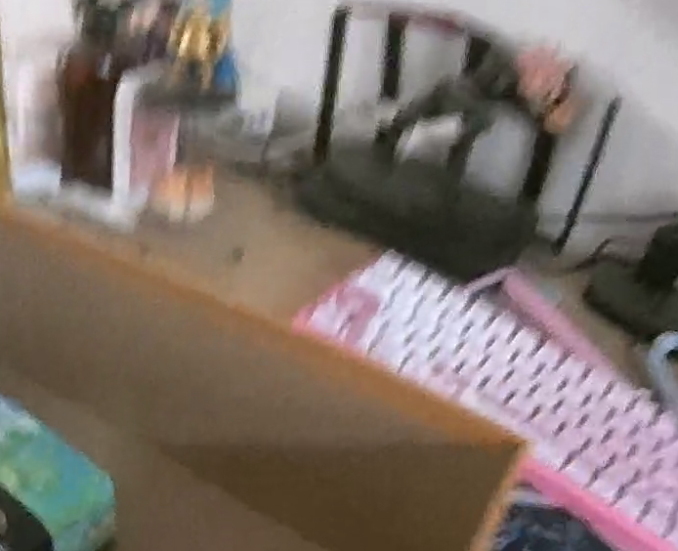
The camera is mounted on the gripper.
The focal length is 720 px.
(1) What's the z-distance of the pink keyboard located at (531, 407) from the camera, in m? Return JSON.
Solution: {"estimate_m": 0.468}
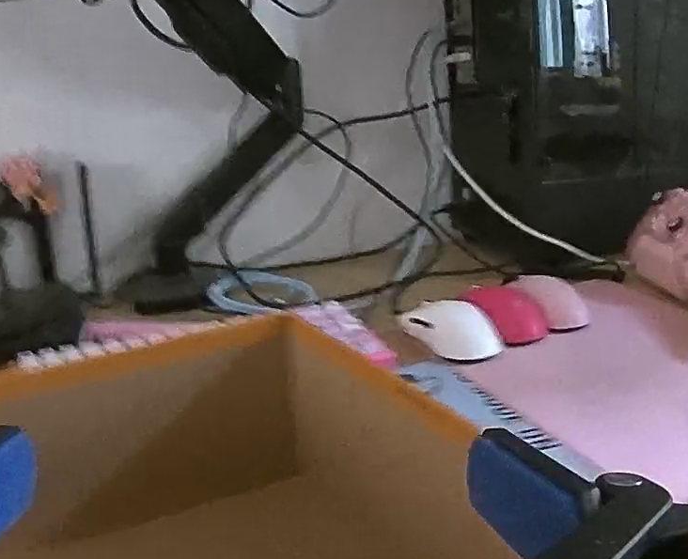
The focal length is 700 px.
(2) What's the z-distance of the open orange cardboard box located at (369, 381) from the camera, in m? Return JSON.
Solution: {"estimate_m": 0.338}
